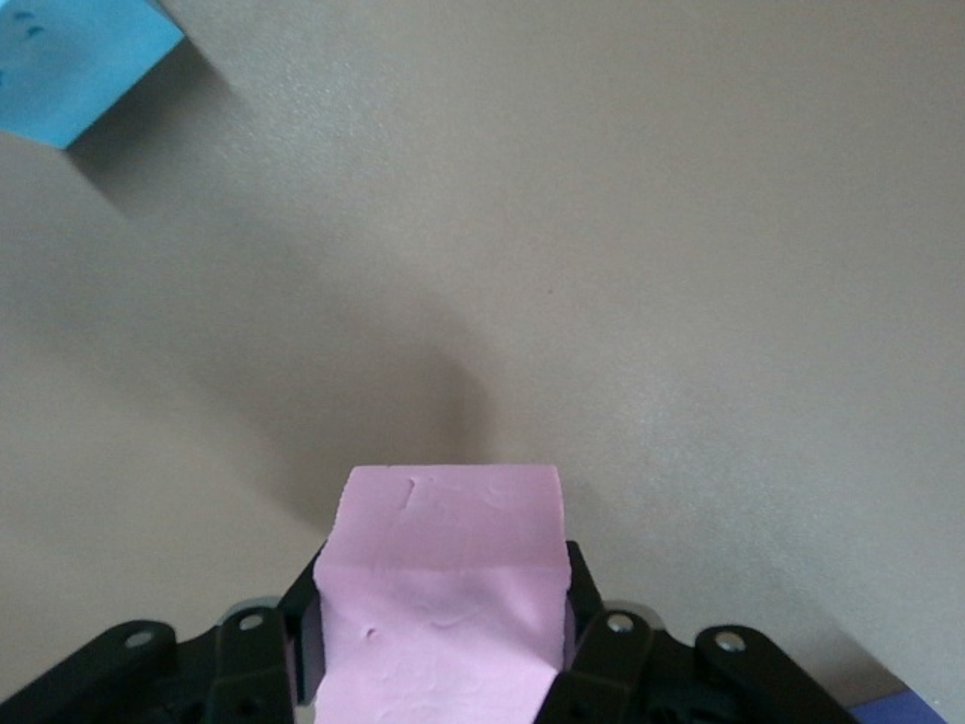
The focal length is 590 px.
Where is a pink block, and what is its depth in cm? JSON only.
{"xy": [444, 564], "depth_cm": 12.9}
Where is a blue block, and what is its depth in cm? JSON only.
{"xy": [71, 53], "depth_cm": 17.6}
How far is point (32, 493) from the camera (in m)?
0.227
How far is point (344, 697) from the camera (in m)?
0.133
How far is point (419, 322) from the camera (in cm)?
22.0
